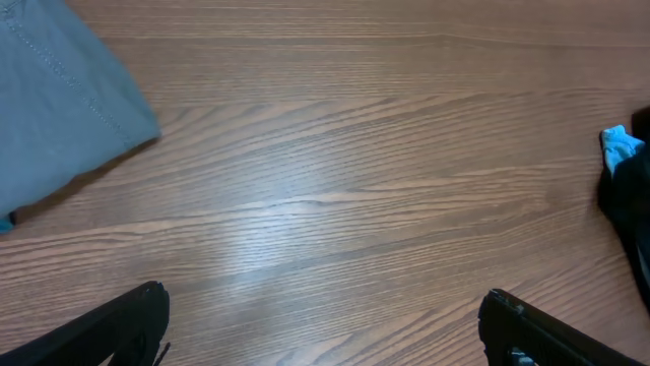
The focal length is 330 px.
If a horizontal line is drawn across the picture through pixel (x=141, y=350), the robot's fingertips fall above it.
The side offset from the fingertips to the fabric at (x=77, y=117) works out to 9 inches to the left.
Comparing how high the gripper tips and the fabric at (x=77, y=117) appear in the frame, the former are lower.
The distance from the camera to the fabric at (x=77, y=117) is 11 inches.
